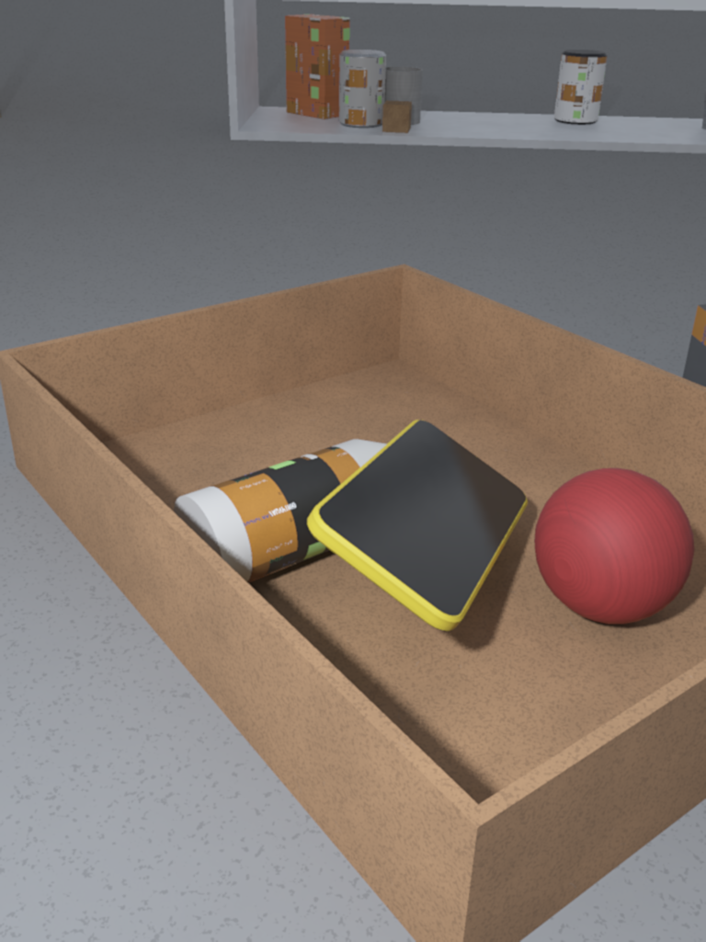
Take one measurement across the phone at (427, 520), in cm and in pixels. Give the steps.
True size ≈ 7.5 cm
Edges: (358, 469), (490, 568)
Size in the image = √((490 − 358)² + (568 − 469)²) = 165 px
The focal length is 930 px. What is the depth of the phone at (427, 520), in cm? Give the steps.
Depth = focal length × true size / size in the image = 930 × 7.5 / 165 = 42.3 cm
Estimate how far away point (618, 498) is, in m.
0.41
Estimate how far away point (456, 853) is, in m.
0.27
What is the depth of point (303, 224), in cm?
105.0
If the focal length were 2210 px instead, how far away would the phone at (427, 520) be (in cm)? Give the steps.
Depth = focal length × true size / size in the image = 2210 × 7.5 / 165 = 100.5 cm
